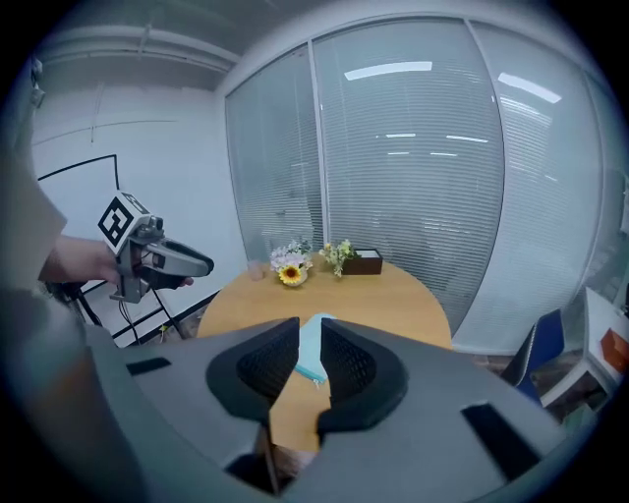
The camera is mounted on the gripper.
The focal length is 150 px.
<question>Figure out the depth difference between pixel (279, 162) and the closer pixel (261, 375)
Measure in cm. A rough figure will do. Write numbers in words.</question>
<answer>one hundred four centimetres</answer>
<question>Figure out the depth difference between pixel (337, 381) and the closer pixel (242, 368)
Measure in cm. A rough figure will do. Write numbers in words.</question>
<answer>three centimetres</answer>
<question>Figure out the depth difference between pixel (206, 294) and the closer pixel (290, 269)
Measure in cm. A rough figure will do. Write numbers in words.</question>
<answer>eighty-seven centimetres</answer>
<question>Give the depth of pixel (425, 317) relative to the camera. Measure in cm. A rough figure will do. Write numbers in words.</question>
<answer>forty-five centimetres</answer>
